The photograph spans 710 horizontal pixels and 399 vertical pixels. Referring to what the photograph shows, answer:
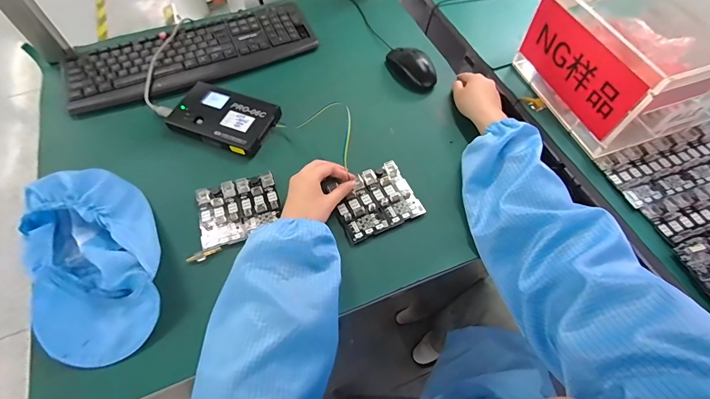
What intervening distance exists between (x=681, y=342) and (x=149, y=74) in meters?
0.768

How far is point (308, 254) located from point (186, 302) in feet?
0.559

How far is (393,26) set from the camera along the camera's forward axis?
0.699 m

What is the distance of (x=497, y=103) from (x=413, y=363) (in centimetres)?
82.1

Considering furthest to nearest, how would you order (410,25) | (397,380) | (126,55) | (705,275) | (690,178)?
(397,380)
(410,25)
(126,55)
(690,178)
(705,275)

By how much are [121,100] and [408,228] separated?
1.731ft

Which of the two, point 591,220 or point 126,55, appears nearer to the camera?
point 591,220

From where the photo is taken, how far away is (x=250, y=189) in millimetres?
500

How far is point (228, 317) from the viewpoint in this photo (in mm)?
381

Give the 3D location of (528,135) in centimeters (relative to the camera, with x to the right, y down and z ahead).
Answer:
(25.0, -9.2, 49.5)

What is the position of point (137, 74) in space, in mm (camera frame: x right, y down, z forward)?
(-377, -216, 594)

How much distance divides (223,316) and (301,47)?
50.0 centimetres

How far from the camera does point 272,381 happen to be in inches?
13.50

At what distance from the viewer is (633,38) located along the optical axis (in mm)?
577

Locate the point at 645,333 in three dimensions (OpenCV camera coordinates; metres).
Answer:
(0.238, 0.110, 0.281)

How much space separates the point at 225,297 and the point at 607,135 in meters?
0.594

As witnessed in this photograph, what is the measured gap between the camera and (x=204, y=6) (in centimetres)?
172.7

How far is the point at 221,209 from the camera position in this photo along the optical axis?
0.488 meters

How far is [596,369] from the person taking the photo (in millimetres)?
290

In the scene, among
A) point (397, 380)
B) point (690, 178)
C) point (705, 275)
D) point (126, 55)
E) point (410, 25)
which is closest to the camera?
point (705, 275)

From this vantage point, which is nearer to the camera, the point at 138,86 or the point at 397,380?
the point at 138,86

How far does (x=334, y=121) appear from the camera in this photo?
0.581 metres
